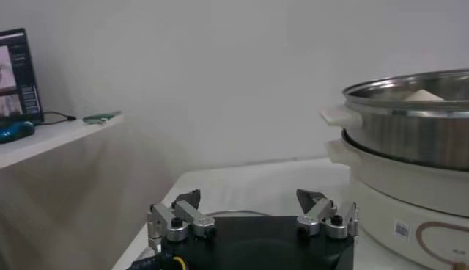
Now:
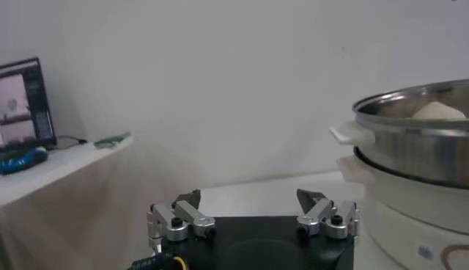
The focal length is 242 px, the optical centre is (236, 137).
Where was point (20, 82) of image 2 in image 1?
[5, 54]
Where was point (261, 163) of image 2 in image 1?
[251, 147]
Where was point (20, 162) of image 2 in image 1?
[5, 134]
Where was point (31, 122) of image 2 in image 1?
[17, 96]
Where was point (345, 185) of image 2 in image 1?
[332, 171]
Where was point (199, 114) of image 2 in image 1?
[192, 95]
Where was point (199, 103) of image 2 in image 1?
[192, 84]
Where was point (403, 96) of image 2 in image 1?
[392, 84]
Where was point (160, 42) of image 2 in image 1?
[153, 19]
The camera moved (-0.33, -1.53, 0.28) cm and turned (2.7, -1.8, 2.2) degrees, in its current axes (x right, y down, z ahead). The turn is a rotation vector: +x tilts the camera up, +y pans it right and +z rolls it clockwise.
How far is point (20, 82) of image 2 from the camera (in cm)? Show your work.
Same point in image 1: (5, 54)
Lens distortion: small
With the camera's turn undone = (5, 54) rotated by (-2.7, 1.8, -2.2) degrees = (19, 77)
Parallax in y = 77 - 82 = -5 px, too small to triangulate
Depth by eye ≈ 67.8 cm
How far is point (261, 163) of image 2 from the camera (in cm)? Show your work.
Same point in image 1: (251, 147)
Lens distortion: small
With the camera's turn undone = (251, 147) rotated by (-2.7, 1.8, -2.2) degrees = (259, 158)
Parallax in y = 158 - 163 = -5 px, too small to triangulate
Depth by eye ≈ 70.4 cm
